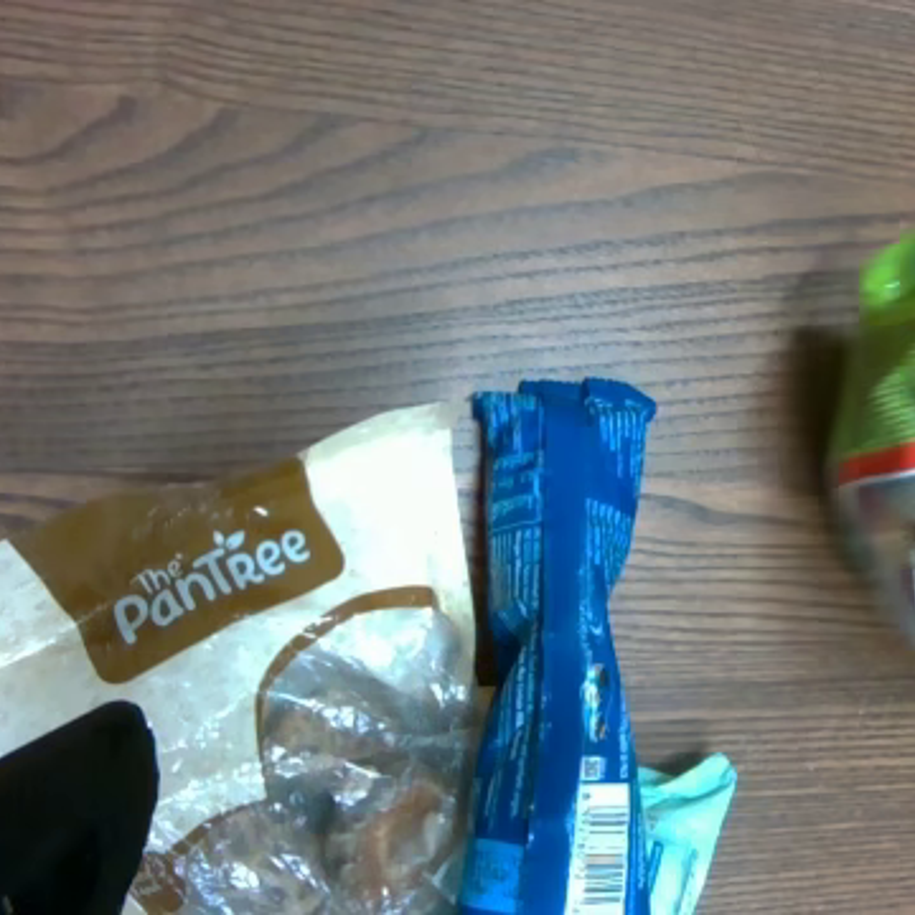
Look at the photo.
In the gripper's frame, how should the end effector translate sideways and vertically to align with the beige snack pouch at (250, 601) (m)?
Move 0.090 m left and 0.063 m down.
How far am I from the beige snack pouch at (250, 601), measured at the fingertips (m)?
0.161 m away.
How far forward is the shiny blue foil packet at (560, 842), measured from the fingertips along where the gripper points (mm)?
Approx. 83 mm.
